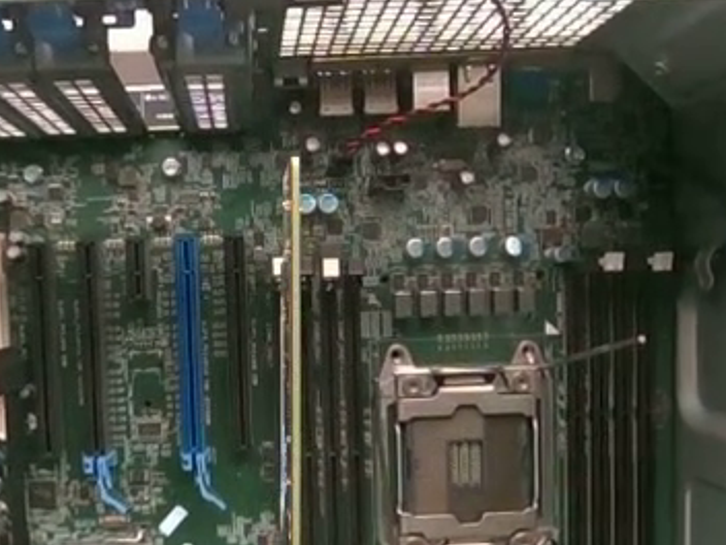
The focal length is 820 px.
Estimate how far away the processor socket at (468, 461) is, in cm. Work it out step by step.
True span ≈ 7.4 cm
Endpoints: (378, 464), (549, 459)
Span in the image = √((549 − 378)² + (464 − 459)²) = 171 px
Depth = focal length × true span / span in the image = 820 × 7.4 / 171 = 35.5 cm
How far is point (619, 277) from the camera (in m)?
0.344
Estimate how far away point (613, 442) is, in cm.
35.0
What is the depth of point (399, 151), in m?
0.330
